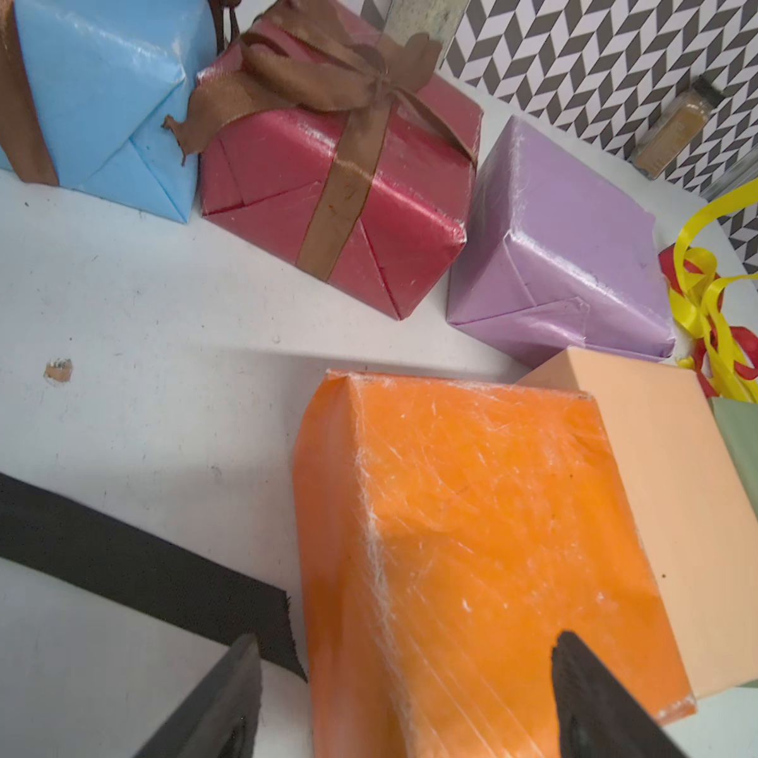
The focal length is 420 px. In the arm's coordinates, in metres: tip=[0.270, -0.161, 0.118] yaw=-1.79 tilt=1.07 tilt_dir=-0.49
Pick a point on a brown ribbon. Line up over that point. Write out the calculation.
Brown ribbon: pixel (367, 77)
Going straight down, the gripper lands at: (267, 650)
Gap right in the picture ~ 0.001 m
Gap up in the picture ~ 0.249 m
Picture right, in the arm's axes = (cos(yaw), sin(yaw)) = (cos(-1.79), sin(-1.79)) = (-0.217, -0.976)
Picture up, in the arm's axes = (-sin(yaw), cos(yaw)) = (0.976, -0.217)
Move = gap right * picture right + gap up * picture up = 0.001 * (-0.217, -0.976) + 0.249 * (0.976, -0.217) = (0.243, -0.055) m
New position = tip + move = (0.270, -0.161) + (0.243, -0.055) = (0.513, -0.216) m
Length of the move = sqrt(0.243**2 + (-0.055)**2) = 0.249 m
Already lined up (within 0.02 m)? 0.249 >= 0.02, so no
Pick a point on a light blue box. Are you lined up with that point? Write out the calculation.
Light blue box: pixel (115, 56)
Going straight down, the gripper lands at: (267, 650)
Gap right in the picture ~ -0.104 m
Gap up in the picture ~ 0.193 m
Picture right, in the arm's axes = (cos(yaw), sin(yaw)) = (cos(-1.79), sin(-1.79)) = (-0.217, -0.976)
Picture up, in the arm's axes = (-sin(yaw), cos(yaw)) = (0.976, -0.217)
Move = gap right * picture right + gap up * picture up = -0.104 * (-0.217, -0.976) + 0.193 * (0.976, -0.217) = (0.211, 0.060) m
New position = tip + move = (0.270, -0.161) + (0.211, 0.060) = (0.481, -0.101) m
Length of the move = sqrt(0.211**2 + 0.060**2) = 0.219 m
Lined up (within 0.02 m)? 0.219 >= 0.02, so no
